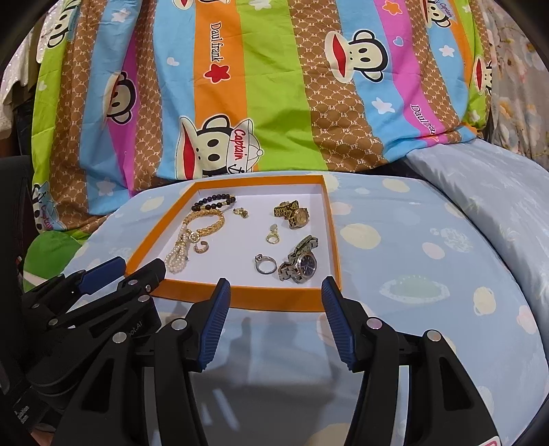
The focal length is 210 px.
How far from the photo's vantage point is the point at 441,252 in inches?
7.45

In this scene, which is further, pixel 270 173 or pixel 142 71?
pixel 142 71

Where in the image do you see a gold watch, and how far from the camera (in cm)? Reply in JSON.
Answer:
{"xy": [297, 214], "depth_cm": 25.0}

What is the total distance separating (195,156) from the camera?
45.6 centimetres

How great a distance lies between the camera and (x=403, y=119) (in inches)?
16.78

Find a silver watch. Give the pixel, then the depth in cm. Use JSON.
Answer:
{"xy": [300, 266], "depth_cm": 18.6}

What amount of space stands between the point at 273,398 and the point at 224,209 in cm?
25.2

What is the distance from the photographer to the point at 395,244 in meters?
0.211

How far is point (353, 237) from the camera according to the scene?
0.752 ft

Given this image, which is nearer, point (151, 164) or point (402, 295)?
point (402, 295)

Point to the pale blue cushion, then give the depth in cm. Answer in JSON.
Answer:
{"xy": [412, 274], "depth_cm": 17.4}

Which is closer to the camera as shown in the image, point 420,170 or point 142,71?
point 420,170

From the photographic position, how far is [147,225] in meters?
0.294

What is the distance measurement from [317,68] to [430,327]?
57.1 centimetres

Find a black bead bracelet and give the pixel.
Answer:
[213, 202]

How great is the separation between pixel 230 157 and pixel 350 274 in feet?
1.239

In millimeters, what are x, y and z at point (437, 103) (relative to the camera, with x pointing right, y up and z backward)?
(502, 397, -422)

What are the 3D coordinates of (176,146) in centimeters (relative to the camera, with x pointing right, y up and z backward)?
(-24.6, 21.1, -45.9)

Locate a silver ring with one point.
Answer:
(265, 264)

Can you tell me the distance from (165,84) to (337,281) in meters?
0.580

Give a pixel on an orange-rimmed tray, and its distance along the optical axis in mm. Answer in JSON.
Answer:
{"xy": [275, 302], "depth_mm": 157}

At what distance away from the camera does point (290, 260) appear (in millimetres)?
204

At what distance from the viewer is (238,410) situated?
101 millimetres
